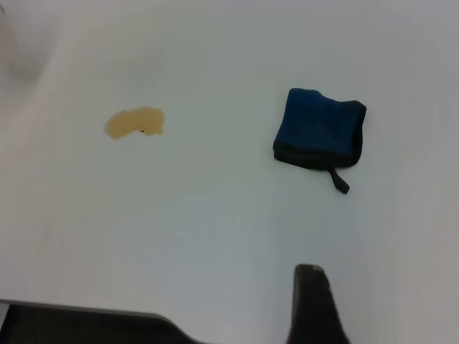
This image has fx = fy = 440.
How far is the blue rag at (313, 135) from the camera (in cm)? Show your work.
True size ≈ 10.2 cm
Opposite edges: (281, 125), (360, 150)
Size in pixels = sqrt((360 - 281)^2 + (150 - 125)^2) = 83 px
Depth = focal length * true size / size in pixels = 440 * 10.2 / 83 = 54.1 cm
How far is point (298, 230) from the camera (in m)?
0.497
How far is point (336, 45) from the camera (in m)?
0.660
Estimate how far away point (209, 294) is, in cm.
46.5
